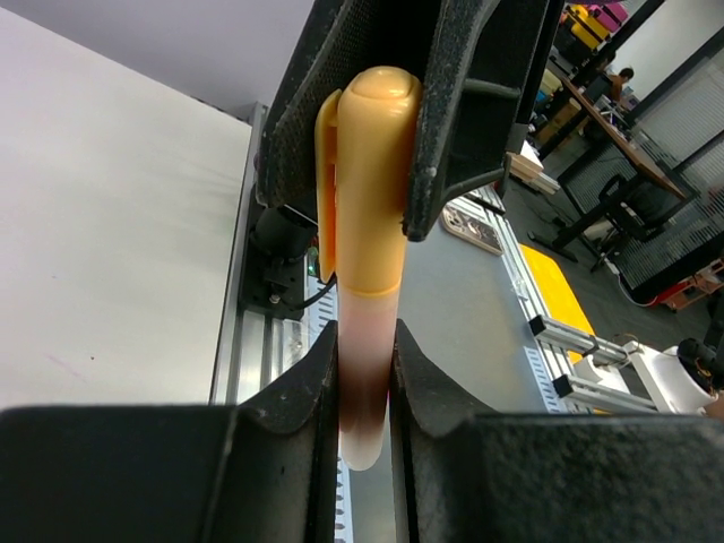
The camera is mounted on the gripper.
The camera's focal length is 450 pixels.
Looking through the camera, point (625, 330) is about 3299mm away.
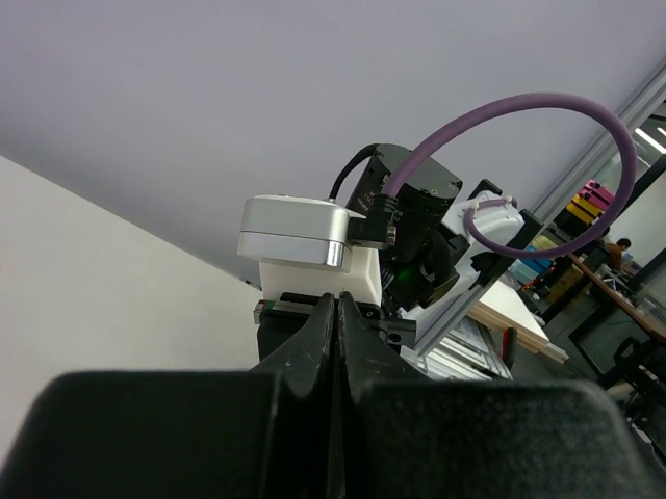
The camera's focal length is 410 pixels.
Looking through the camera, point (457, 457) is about 30mm away.
